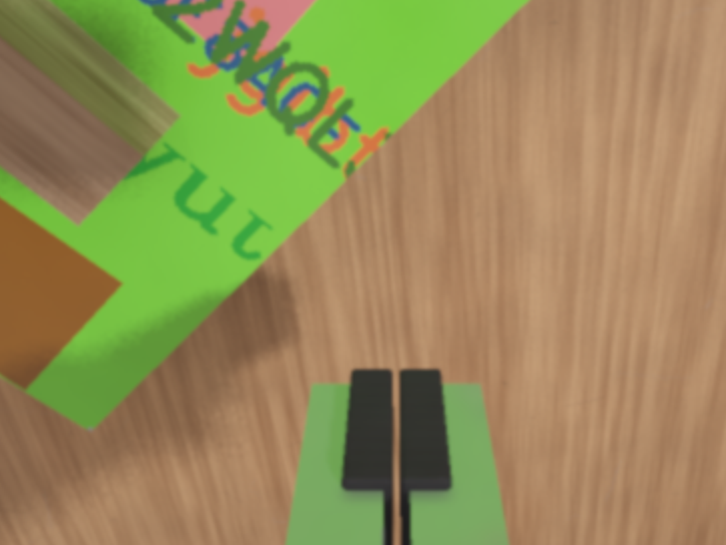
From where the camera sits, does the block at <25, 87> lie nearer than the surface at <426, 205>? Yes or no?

yes

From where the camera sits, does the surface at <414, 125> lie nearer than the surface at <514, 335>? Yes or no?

yes

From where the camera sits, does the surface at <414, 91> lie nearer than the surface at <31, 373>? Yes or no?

yes

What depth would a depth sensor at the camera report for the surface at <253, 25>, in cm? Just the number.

11.4

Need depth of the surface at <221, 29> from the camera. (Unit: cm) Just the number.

11.5

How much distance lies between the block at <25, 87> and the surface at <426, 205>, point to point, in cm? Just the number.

8.1

